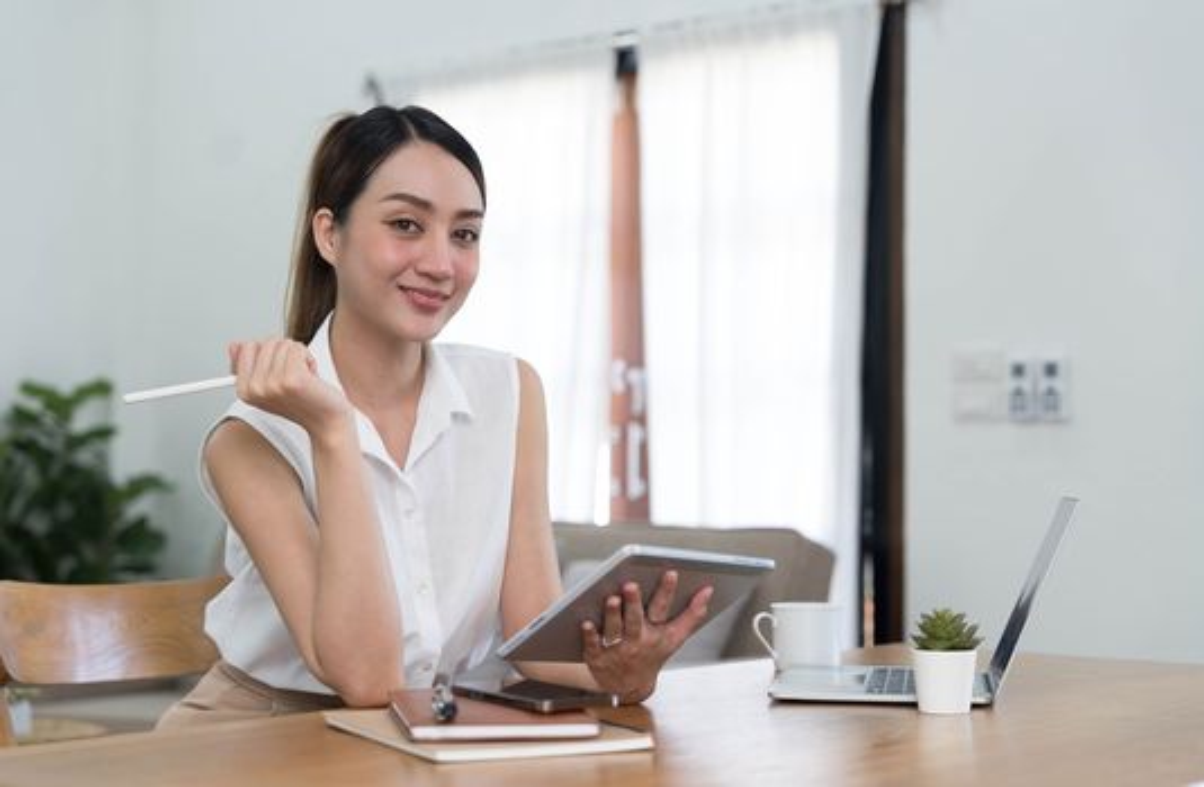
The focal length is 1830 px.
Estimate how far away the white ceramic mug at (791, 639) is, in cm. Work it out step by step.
Edges: (752, 631), (841, 631)
Physical size ≈ 10.4 cm
Size in pixels = 841 − 752 = 89 px
Distance from the camera = focal length × physical size ÷ size in pixels = 1830 × 10.4 ÷ 89 = 213.8 cm
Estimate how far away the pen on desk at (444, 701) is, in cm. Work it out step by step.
Edges: (439, 673), (448, 723)
Physical size ≈ 4.5 cm
Size in pixels = √((448 − 439)² + (723 − 673)²) = 51 px
Distance from the camera = focal length × physical size ÷ size in pixels = 1830 × 4.5 ÷ 51 = 161.5 cm
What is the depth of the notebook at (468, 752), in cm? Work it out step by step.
Edges: (329, 727), (654, 748)
Physical size ≈ 27.6 cm
Size in pixels = √((654 − 329)² + (748 − 727)²) = 326 px
Distance from the camera = focal length × physical size ÷ size in pixels = 1830 × 27.6 ÷ 326 = 154.9 cm
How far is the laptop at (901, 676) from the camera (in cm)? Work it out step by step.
Edges: (769, 686), (1077, 504)
Physical size ≈ 38.5 cm
Size in pixels = √((1077 − 769)² + (686 − 504)²) = 358 px
Distance from the camera = focal length × physical size ÷ size in pixels = 1830 × 38.5 ÷ 358 = 196.8 cm
